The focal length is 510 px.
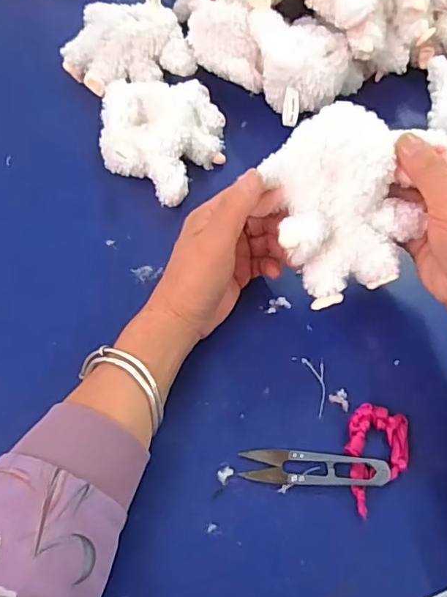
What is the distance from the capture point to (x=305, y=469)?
0.353m

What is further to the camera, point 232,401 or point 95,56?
point 95,56

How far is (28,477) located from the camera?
11.43 inches

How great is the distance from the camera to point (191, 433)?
0.366 m

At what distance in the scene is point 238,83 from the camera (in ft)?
1.625

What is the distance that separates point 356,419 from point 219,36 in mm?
381

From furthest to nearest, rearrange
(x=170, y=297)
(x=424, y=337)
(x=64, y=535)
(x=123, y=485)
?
(x=424, y=337), (x=170, y=297), (x=123, y=485), (x=64, y=535)

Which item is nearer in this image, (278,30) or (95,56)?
(278,30)

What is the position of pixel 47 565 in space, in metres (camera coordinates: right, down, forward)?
(-0.096, 0.146, 0.277)

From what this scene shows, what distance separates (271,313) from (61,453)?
193 mm

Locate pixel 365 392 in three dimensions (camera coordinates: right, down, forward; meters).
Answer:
(0.109, 0.072, 0.379)

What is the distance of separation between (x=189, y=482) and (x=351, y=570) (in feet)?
0.400

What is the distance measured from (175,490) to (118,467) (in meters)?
0.055

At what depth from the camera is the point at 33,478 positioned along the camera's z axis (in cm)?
29.0

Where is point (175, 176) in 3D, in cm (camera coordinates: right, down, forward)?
(-4.2, -10.7, 45.4)

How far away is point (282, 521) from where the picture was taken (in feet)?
1.107

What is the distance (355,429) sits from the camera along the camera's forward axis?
1.171 ft

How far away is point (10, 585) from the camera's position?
0.874 ft

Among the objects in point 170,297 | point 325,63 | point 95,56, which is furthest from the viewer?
point 95,56

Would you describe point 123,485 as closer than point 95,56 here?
Yes

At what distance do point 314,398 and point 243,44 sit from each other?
13.56 inches

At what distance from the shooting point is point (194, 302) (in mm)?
352

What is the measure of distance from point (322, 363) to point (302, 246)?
0.109 meters
